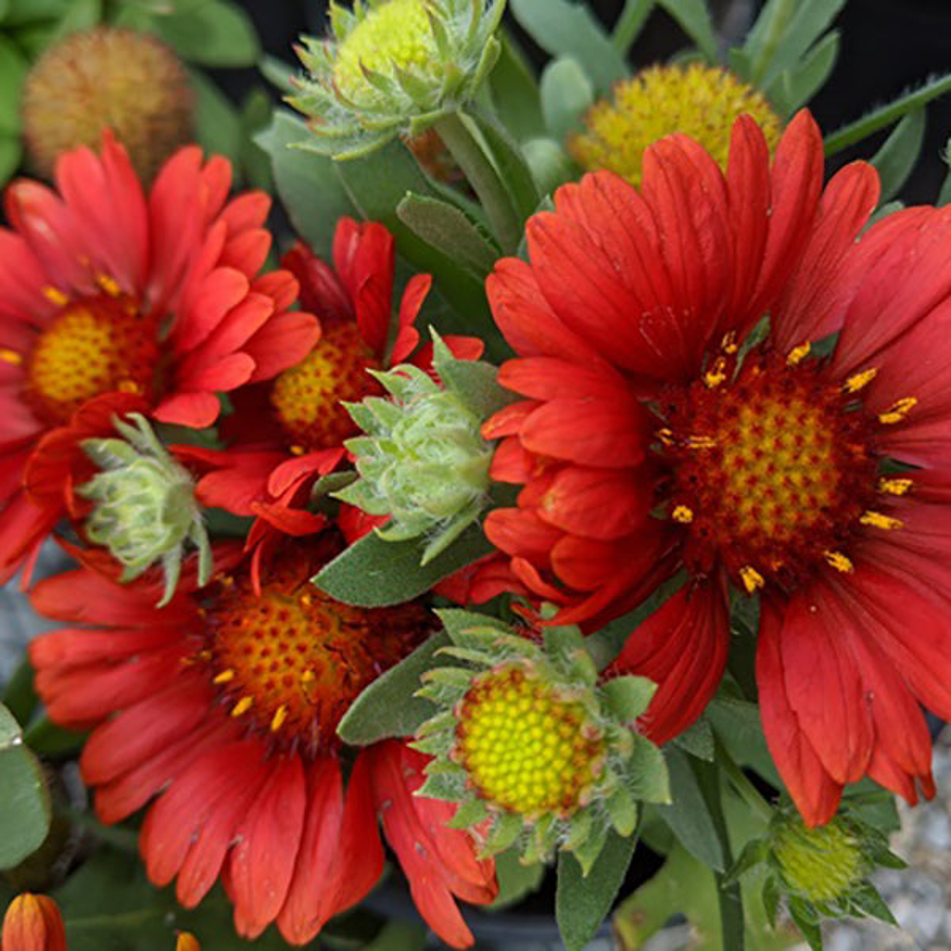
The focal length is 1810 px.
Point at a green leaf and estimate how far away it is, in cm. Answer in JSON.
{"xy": [381, 206], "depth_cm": 21.7}
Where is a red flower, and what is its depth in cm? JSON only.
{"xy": [249, 740], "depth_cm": 22.7}
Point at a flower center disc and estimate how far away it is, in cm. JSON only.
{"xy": [769, 468], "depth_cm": 19.5}
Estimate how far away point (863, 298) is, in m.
0.196
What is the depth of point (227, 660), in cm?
22.7
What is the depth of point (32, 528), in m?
0.217
